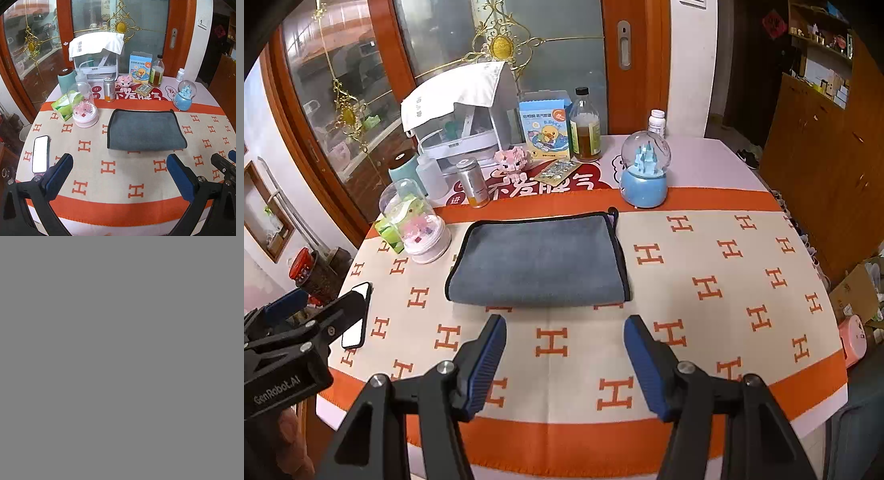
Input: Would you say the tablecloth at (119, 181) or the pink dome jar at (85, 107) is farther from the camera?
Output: The pink dome jar.
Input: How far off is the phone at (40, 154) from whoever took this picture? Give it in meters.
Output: 0.338 metres.
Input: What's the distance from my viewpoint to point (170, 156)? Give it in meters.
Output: 0.100 metres.
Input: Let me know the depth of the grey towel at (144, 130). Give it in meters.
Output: 0.415 metres.
